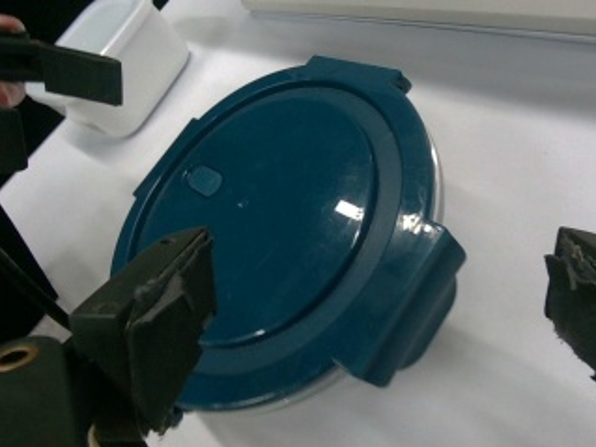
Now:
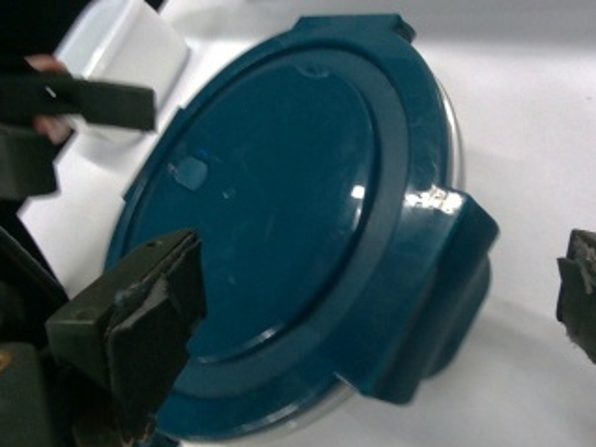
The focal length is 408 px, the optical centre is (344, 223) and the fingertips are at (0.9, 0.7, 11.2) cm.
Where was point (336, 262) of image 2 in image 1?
[335, 272]
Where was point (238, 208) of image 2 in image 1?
[250, 217]
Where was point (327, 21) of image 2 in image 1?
[338, 65]
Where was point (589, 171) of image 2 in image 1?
[541, 213]
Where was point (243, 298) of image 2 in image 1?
[252, 295]
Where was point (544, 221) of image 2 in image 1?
[502, 251]
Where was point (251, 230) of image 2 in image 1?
[261, 238]
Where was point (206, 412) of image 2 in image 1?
[217, 386]
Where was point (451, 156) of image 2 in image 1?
[434, 195]
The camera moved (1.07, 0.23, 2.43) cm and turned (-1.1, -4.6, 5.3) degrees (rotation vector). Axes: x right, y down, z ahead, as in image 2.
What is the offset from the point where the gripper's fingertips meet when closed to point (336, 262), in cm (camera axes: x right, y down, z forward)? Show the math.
In image 1: (335, 272)
Lens distortion: small
With the camera's turn undone = (335, 272) rotated by (1.1, 4.6, -5.3) degrees = (372, 263)
Parallax in x = 372 - 336 = 36 px
Pixels from centre = 372 - 344 = 28 px
Depth = (focal length × move right - pixels from centre × move ahead) / parallax = (408 × 1.07 - 28 × 2.43) / 36 = (436.56 - 68.04) / 36 = 368.52 / 36 = 10.2 cm
Right of the camera = (x - centre x) × depth / focal length = (336 - 344) × 10.2 / 408 = -0.2 cm
Down from the camera = (y - centre y) × depth / focal length = (262 - 223) × 10.2 / 408 = 1.0 cm
From the fingertips = (right, down, depth) - fingertips = (-0.2, 1.0, 10.2) - (0.9, 0.7, 11.2) = (-1.1, 0.3, -1.0) cm
Would closing now pinch that exact spot? yes
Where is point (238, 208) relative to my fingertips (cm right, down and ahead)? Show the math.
In image 1: (250, 217)
Lens distortion: small
With the camera's turn undone = (250, 217) rotated by (1.1, 4.6, -5.3) degrees = (283, 216)
Parallax in x = 283 - 238 = 45 px
Pixels from centre = 283 - 344 = -61 px
Depth = (focal length × move right - pixels from centre × move ahead) / parallax = (408 × 1.07 - (-61) × 2.43) / 45 = (436.56 - (-148.23)) / 45 = 584.79 / 45 = 13.0 cm
Right of the camera = (x - centre x) × depth / focal length = (238 - 344) × 13.0 / 408 = -3.4 cm
Down from the camera = (y - centre y) × depth / focal length = (208 - 223) × 13.0 / 408 = -0.5 cm
From the fingertips = (right, down, depth) - fingertips = (-3.4, -0.5, 13.0) - (0.9, 0.7, 11.2) = (-4.3, -1.2, 1.8) cm
Would closing now pinch that exact spot? no
